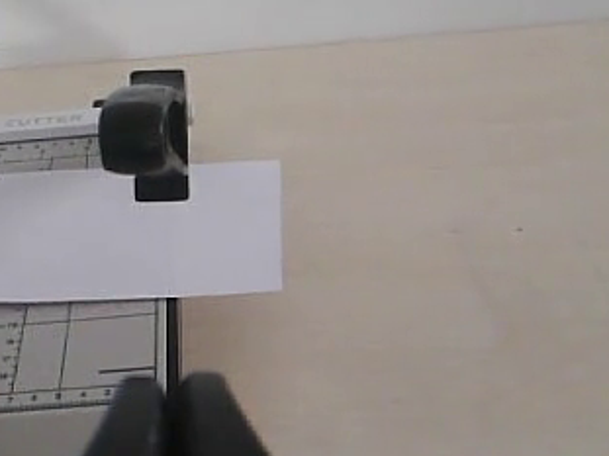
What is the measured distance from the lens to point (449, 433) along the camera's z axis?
423 millimetres

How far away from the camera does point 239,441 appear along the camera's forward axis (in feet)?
0.324

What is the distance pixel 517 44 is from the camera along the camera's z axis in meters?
0.685

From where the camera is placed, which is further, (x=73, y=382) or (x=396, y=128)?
(x=396, y=128)

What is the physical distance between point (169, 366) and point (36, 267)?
9.4 centimetres

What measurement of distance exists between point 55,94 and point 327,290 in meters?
0.277

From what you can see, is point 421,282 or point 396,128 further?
point 396,128

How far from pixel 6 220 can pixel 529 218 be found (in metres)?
0.275

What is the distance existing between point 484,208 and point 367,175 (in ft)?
0.227

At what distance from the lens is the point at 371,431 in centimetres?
42.4

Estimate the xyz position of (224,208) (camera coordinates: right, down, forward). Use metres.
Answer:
(-0.040, -0.010, 0.485)

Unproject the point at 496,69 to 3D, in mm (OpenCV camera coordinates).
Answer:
(126, -105, 660)

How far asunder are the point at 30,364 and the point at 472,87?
0.361 m

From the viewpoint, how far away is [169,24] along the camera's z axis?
0.677 m

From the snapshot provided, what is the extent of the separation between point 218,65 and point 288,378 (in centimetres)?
30.2

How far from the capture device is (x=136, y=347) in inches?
16.19

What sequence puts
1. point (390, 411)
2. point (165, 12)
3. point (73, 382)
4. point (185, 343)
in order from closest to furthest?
point (73, 382) < point (390, 411) < point (185, 343) < point (165, 12)

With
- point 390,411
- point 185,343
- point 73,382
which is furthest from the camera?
point 185,343

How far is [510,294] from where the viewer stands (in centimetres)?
48.9

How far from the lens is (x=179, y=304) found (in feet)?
1.458

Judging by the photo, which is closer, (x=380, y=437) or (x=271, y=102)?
(x=380, y=437)

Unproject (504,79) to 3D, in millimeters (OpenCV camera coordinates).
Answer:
(128, -97, 648)

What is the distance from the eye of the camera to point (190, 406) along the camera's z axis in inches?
4.16
